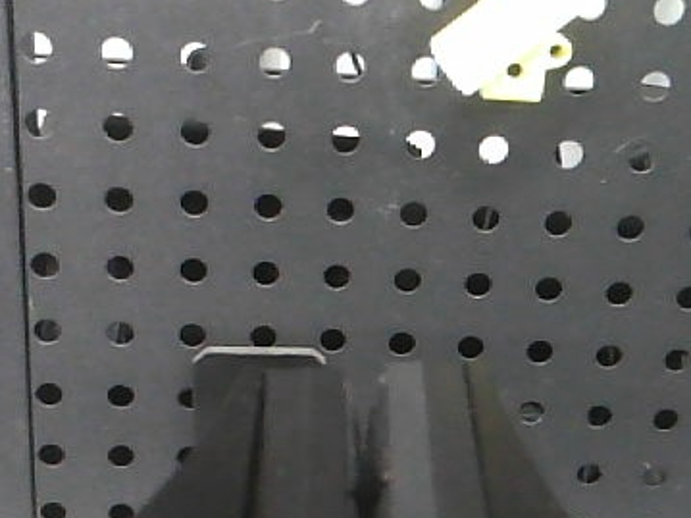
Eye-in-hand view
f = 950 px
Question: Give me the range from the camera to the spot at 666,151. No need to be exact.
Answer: 0.19 meters.

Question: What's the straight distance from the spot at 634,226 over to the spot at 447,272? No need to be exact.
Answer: 0.04 meters.

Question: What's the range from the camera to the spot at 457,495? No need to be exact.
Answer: 0.09 meters.

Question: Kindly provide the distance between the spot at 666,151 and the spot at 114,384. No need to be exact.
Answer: 0.13 meters.

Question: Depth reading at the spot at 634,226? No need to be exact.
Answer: 0.20 meters.

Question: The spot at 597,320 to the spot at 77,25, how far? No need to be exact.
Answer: 0.13 meters.

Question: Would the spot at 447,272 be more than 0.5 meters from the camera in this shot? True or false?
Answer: False.

